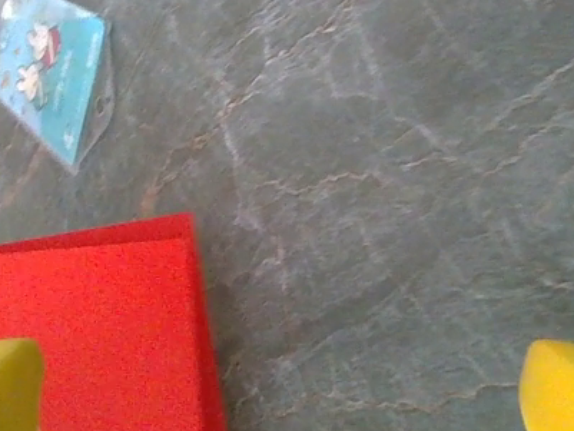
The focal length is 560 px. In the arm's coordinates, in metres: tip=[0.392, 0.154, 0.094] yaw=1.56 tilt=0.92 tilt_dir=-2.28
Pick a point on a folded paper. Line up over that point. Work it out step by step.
Folded paper: at (78, 348)
Spot straight below the gripper: (487, 305)
Error right in the image ≈ -0.117 m
Error up in the image ≈ -0.021 m
Image right, in the arm's axes = (cos(yaw), sin(yaw)) = (cos(1.56), sin(1.56)) = (0.011, 1.000)
Image up, in the arm's axes = (-sin(yaw), cos(yaw)) = (-1.000, 0.011)
Move = error right × image right + error up × image up = -0.117 × (0.011, 1.000) + (-0.021) × (-1.000, 0.011) = (0.020, -0.117) m
Goal = tip + move = (0.392, 0.154) + (0.020, -0.117) = (0.412, 0.037) m
Length of the move = √(0.020² + (-0.117)²) = 0.119 m
Lined up already (within 0.02 m)? 0.119 ≥ 0.02, so no
